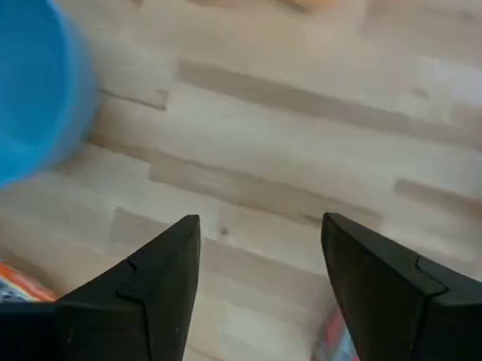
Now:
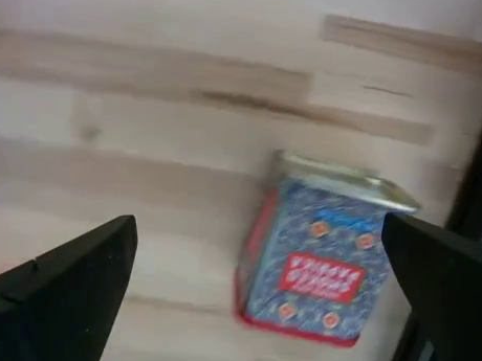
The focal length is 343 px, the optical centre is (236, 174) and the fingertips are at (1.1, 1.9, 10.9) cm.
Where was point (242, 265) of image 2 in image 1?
[318, 351]
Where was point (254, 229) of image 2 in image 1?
[330, 324]
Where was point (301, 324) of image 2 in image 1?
out of view
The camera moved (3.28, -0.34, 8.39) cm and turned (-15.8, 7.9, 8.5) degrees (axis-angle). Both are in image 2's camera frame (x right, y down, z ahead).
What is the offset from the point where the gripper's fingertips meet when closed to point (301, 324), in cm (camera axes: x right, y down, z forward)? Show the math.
Match in image 1: out of view, so can't triangulate
Estimated depth ≈ 16.5 cm
Right of the camera = (x - centre x) · depth / focal length = (301 - 236) · 16.5 / 343 = 3.1 cm
Down from the camera = (y - centre y) · depth / focal length = (324 - 174) · 16.5 / 343 = 7.2 cm
From the fingertips = (right, down, depth) - fingertips = (3.1, 7.2, 16.5) - (1.1, 1.9, 10.9) = (2.0, 5.3, 5.6) cm
Between the fingers? no
